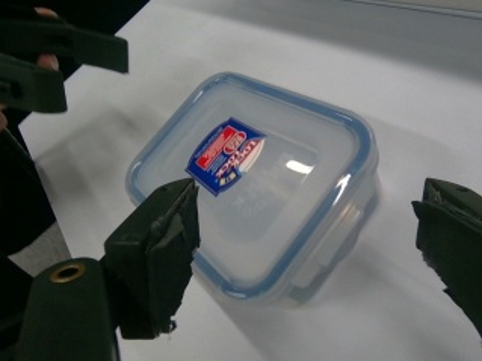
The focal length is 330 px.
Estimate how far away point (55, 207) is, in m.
0.29
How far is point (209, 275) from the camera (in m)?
0.13
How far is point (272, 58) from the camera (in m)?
0.27
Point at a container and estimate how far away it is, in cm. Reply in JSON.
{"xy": [263, 182], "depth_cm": 14.0}
